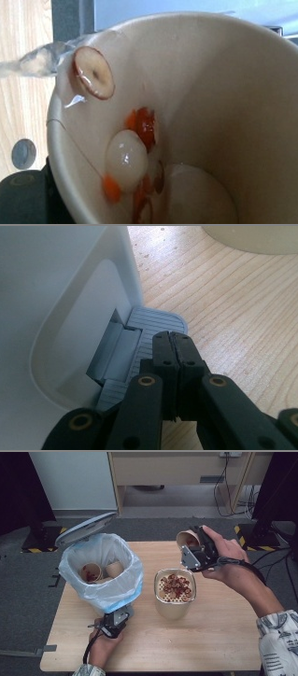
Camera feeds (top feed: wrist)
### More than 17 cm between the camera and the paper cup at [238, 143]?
nope

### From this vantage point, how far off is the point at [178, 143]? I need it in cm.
about 14.7 cm

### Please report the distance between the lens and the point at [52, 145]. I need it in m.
about 0.065 m

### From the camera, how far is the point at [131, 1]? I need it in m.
about 1.547 m

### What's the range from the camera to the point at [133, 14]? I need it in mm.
about 1546 mm

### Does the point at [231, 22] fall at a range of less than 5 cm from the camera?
nope

